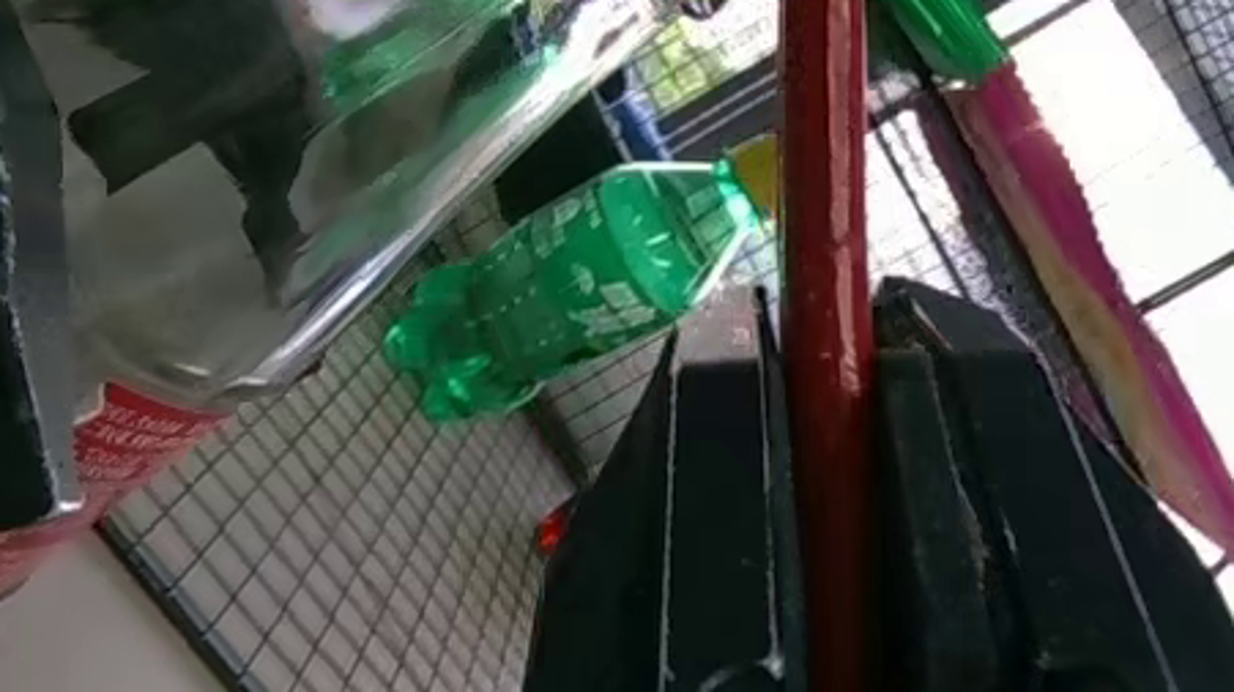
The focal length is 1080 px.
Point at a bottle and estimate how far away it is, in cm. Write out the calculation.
Location: (606, 263)
Opposite edges: (413, 375), (746, 187)
Span in pixels = sqrt((746 - 413)**2 + (375 - 187)**2) = 382 px
Actual span ~ 14.2 cm
Distance from the camera = focal length * actual span / span in pixels = 1080 * 14.2 / 382 = 40.1 cm
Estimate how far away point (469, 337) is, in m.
0.395
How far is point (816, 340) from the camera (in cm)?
7.5
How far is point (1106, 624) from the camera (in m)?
0.058
